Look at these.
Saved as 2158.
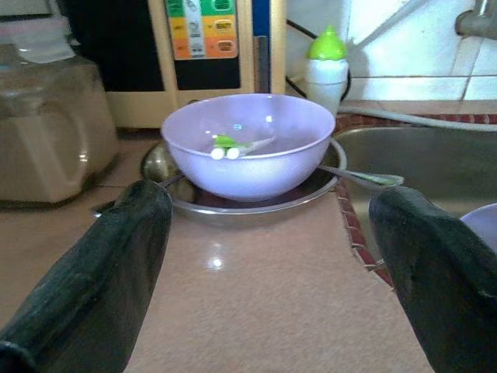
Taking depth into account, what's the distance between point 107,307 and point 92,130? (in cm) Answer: 27.1 cm
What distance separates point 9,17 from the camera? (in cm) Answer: 22.8 cm
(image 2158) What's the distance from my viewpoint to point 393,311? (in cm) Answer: 18.5 cm
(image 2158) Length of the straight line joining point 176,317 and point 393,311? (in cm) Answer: 13.0 cm
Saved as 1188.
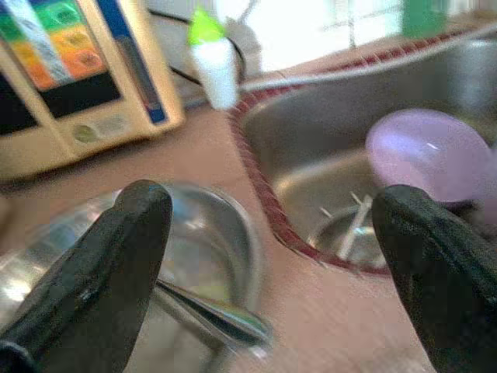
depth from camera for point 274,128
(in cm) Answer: 43.7 cm
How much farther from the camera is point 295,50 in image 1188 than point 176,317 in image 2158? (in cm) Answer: 31.3 cm
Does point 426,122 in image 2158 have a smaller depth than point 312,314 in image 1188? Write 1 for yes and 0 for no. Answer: 0
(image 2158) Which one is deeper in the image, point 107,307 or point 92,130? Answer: point 92,130
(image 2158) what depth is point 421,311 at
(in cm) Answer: 7.3 cm
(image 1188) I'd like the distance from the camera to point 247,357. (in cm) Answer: 15.4 cm
